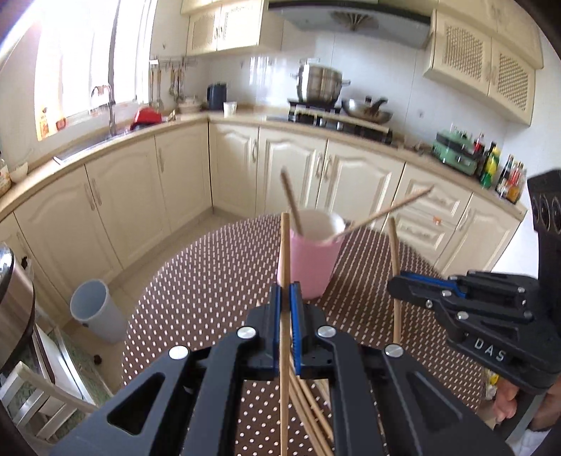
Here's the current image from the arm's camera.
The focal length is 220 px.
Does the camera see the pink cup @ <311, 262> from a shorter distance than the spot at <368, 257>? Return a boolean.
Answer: true
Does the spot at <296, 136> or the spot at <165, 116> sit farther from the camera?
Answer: spot at <165, 116>
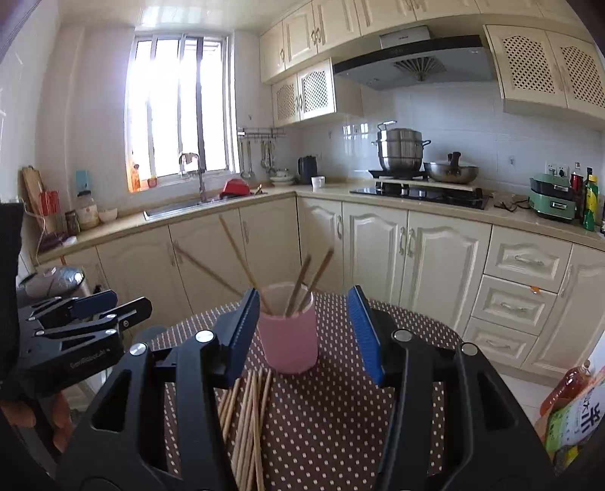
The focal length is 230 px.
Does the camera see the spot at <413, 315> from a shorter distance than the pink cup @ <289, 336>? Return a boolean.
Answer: false
